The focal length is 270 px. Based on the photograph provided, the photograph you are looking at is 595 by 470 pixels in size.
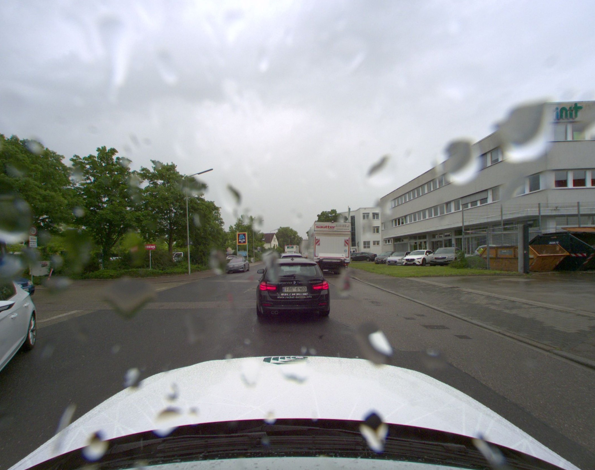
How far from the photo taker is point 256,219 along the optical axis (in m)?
68.0

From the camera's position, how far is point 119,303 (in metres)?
8.76

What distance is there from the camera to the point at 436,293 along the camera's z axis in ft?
34.1

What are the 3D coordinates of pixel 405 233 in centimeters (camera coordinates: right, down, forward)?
(1649, -5, 4334)

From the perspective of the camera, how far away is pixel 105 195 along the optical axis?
20.4 metres

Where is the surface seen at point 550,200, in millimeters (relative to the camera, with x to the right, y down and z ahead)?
(19409, -2519, 22487)

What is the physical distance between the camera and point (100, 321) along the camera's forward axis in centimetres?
631

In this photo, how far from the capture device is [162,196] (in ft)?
73.5

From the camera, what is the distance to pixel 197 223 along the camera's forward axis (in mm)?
27010

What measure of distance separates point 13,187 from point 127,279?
8.01 meters

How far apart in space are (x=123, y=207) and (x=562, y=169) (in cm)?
3380

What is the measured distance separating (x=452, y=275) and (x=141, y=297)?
14998 mm

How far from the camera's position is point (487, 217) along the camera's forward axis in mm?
26293

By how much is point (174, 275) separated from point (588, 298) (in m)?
22.3

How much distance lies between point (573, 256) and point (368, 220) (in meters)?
57.4

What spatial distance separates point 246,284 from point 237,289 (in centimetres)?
184

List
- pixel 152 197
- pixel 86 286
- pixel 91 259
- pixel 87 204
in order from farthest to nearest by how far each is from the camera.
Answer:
1. pixel 152 197
2. pixel 91 259
3. pixel 87 204
4. pixel 86 286

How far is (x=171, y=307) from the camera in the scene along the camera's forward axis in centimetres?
800

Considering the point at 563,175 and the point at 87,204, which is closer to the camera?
the point at 87,204

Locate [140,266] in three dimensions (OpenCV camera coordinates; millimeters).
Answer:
(-12953, 2609, 21468)

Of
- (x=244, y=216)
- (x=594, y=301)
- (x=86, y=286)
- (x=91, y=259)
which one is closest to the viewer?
(x=594, y=301)

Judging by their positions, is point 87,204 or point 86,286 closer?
point 86,286

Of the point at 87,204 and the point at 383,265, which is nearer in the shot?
the point at 87,204
